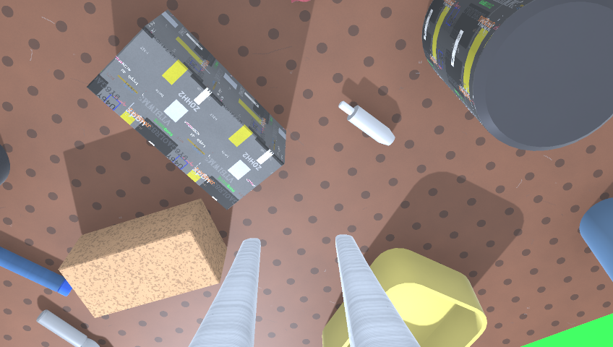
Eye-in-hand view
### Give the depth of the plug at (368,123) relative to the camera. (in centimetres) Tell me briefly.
Approximately 32.7 cm.

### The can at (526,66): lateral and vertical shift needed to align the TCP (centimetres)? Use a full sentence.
Move 10.2 cm right and 4.7 cm up to align with the can at (526,66).

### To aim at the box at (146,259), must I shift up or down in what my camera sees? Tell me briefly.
Head down to aim at the box at (146,259).

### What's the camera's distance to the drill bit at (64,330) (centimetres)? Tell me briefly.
Around 41.6 cm.

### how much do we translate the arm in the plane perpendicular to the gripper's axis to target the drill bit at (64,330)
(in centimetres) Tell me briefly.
Adjust 20.0 cm left and 20.9 cm down.

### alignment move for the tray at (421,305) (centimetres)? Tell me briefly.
It needs 11.0 cm right and 19.1 cm down.

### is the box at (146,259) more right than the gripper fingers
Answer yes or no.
No.

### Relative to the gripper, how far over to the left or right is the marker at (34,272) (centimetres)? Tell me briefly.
Something like 20.8 cm left.

